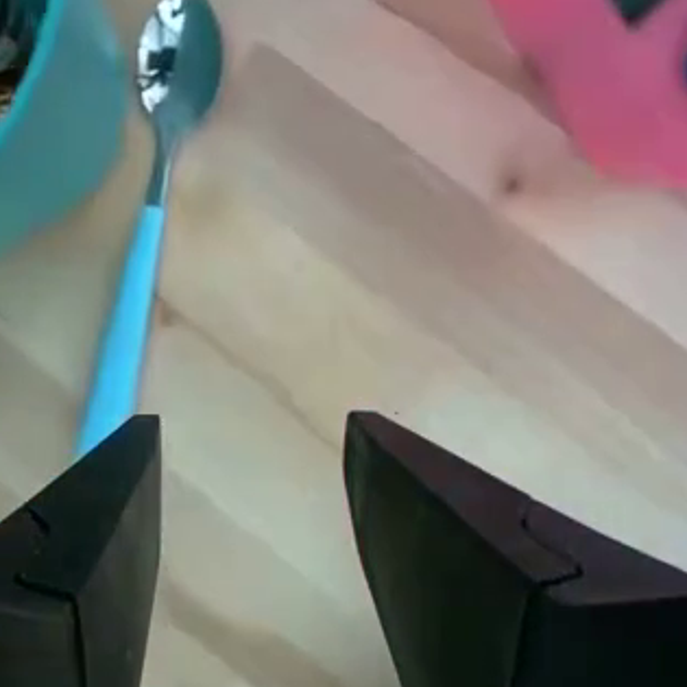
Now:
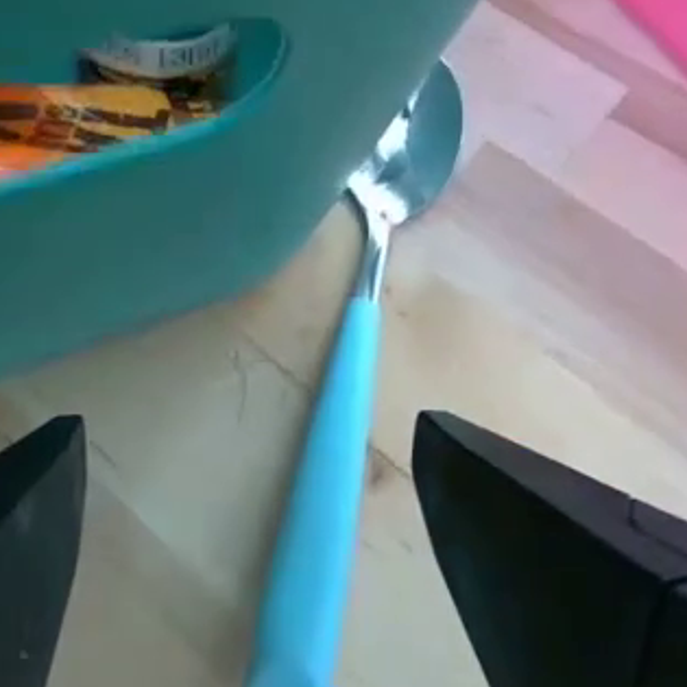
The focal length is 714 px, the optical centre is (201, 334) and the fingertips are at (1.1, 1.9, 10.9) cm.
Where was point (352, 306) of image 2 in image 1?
[144, 214]
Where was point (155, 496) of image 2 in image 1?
[34, 338]
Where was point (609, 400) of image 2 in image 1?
[326, 255]
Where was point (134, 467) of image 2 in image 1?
[21, 323]
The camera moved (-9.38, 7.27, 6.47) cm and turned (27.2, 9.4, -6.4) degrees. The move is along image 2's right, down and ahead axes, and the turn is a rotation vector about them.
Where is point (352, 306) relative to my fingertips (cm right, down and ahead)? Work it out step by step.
In image 1: (144, 214)
Lens distortion: small
Without the rotation = (144, 214) rotated by (-27.2, -9.4, 6.4) degrees = (12, 550)
Shift in x = 12 - 352 = -340 px
Pixels from centre = 12 - 201 = -189 px
Depth = (focal length * move right - pixels from centre * move ahead) / shift = (714 * (-9.38) - (-189) * 6.47) / (-340) = (-6697.32 - (-1222.83)) / (-340) = -5474.49 / (-340) = 16.1 cm
Right of the camera = (x - centre x) * depth / focal length = (352 - 201) * 16.1 / 714 = 3.4 cm
Down from the camera = (y - centre y) * depth / focal length = (306 - 334) * 16.1 / 714 = -0.6 cm
From the fingertips = (right, down, depth) - fingertips = (3.4, -0.6, 16.1) - (1.1, 1.9, 10.9) = (2.3, -2.5, 5.2) cm
Between the fingers? no
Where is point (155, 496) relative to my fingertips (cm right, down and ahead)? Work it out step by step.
In image 1: (34, 338)
Lens distortion: small
Without the rotation = (34, 338) rotated by (-27.2, -9.4, 6.4) degrees = (-148, 686)
Shift in x = -148 - 155 = -303 px
Pixels from centre = -148 - 201 = -349 px
Depth = (focal length * move right - pixels from centre * move ahead) / shift = (714 * (-9.38) - (-349) * 6.47) / (-303) = (-6697.32 - (-2258.03)) / (-303) = -4439.29 / (-303) = 14.7 cm
Right of the camera = (x - centre x) * depth / focal length = (155 - 201) * 14.7 / 714 = -0.9 cm
Down from the camera = (y - centre y) * depth / focal length = (496 - 334) * 14.7 / 714 = 3.3 cm
From the fingertips = (right, down, depth) - fingertips = (-0.9, 3.3, 14.7) - (1.1, 1.9, 10.9) = (-2.0, 1.4, 3.8) cm
Between the fingers? no
